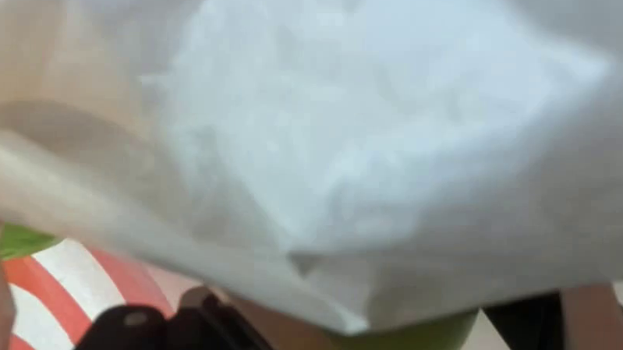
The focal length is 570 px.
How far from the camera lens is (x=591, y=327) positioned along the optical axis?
4.47 inches

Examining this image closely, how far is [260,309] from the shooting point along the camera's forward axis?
116mm

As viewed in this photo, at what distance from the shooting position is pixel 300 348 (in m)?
0.09

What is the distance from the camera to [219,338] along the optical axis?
11.0 cm
